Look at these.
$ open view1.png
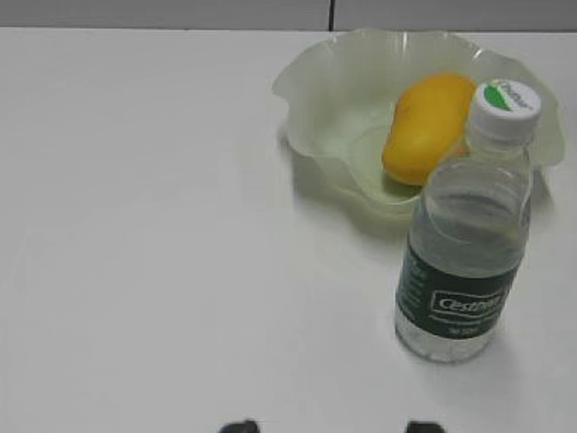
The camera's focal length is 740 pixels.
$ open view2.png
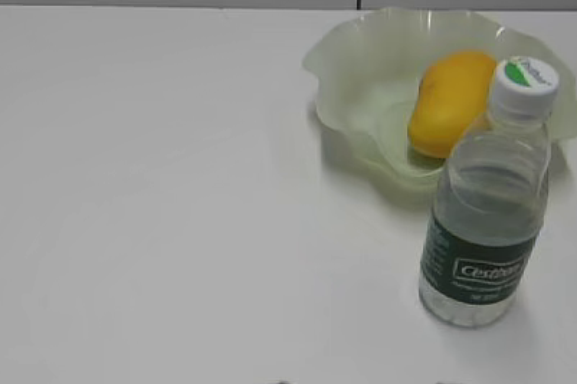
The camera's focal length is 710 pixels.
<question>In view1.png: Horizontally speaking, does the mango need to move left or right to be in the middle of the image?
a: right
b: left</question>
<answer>b: left</answer>
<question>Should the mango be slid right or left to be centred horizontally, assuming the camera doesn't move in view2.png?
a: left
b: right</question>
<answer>a: left</answer>
